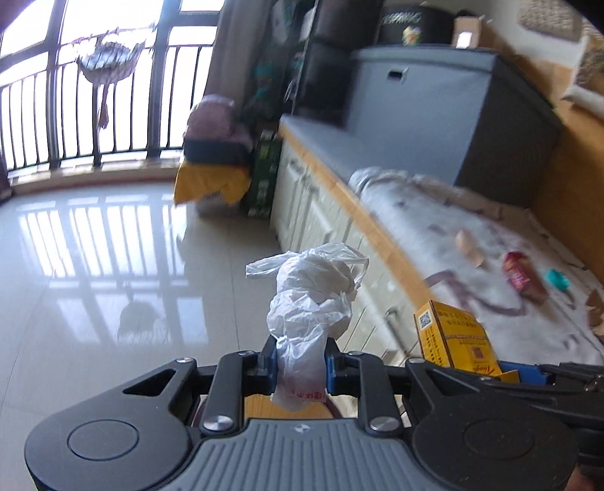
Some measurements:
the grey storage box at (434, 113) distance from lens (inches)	21
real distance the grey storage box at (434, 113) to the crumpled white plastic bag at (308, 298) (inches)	26
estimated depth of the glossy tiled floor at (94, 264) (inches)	37
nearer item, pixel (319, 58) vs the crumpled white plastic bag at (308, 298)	crumpled white plastic bag at (308, 298)
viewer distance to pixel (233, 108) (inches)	47
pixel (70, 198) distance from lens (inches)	52
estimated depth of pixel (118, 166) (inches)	59
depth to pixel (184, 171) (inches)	45
